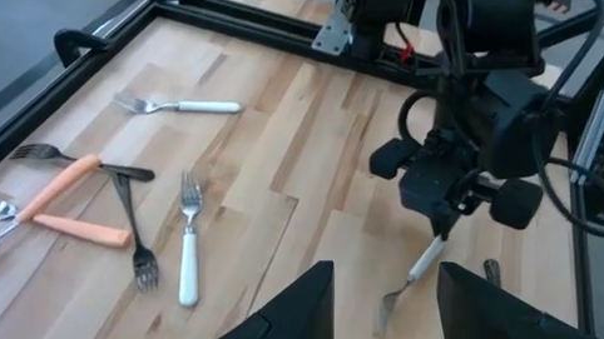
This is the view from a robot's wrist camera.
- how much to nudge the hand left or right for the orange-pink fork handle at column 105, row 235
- Approximately 282 mm to the left.
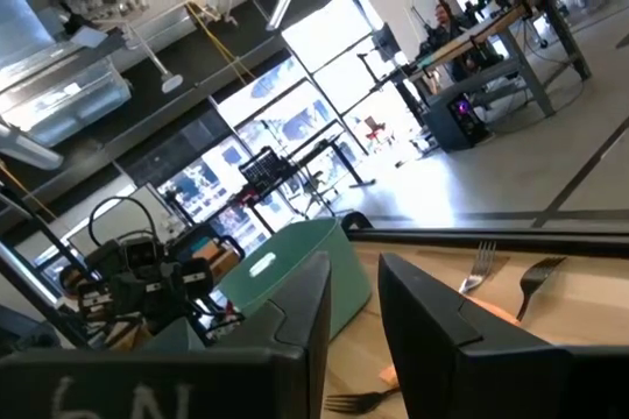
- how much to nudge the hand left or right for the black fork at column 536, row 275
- Approximately 186 mm to the right.
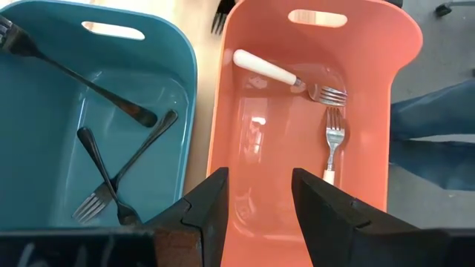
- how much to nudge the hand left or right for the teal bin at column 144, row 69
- Approximately 135 mm to the left.
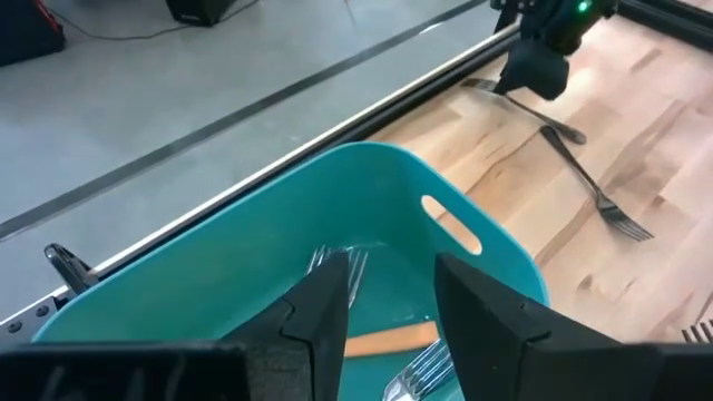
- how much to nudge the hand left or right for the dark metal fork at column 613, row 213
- Approximately 260 mm to the right.
